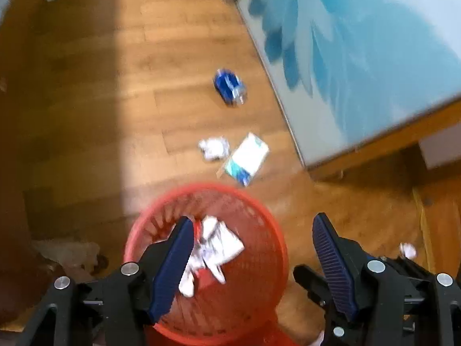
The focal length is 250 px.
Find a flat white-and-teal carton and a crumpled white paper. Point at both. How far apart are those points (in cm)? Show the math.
Flat white-and-teal carton: pixel (246, 159), depth ~ 71.5 cm
Crumpled white paper: pixel (214, 148), depth ~ 66.1 cm
Gap in the image plane ~ 9.1 cm
Depth gap = 71.5 - 66.1 = 5.4 cm
Distance = sqrt(gap in the image plane**2 + depth gap**2) = sqrt(9.1**2 + 5.4**2) = 10.6 cm
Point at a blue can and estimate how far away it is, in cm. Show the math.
Position in the image: (230, 87)
Opposite edges: (218, 69), (241, 104)
Apparent size = sqrt((241 - 218)**2 + (104 - 69)**2) = 42 px
Actual size ~ 12.8 cm
Distance from the camera = focal length * actual size / apparent size = 250 * 12.8 / 42 = 76.2 cm
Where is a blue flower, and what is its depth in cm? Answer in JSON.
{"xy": [372, 25], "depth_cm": 43.6}
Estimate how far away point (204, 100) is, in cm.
71.2
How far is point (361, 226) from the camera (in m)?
0.83
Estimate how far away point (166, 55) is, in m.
0.70
